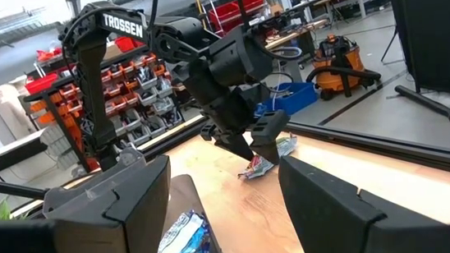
What move do the gripper fingers need, in their own frame, to reach the bar at column 266, row 167 in cm? Reply in plain English.
Go 10.2 cm to the right, 17.8 cm down and 30.3 cm forward.
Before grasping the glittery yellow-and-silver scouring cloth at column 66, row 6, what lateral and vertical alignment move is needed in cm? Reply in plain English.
I can't find the glittery yellow-and-silver scouring cloth in this picture.
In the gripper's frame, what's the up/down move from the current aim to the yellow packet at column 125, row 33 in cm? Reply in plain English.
I don't see a yellow packet.
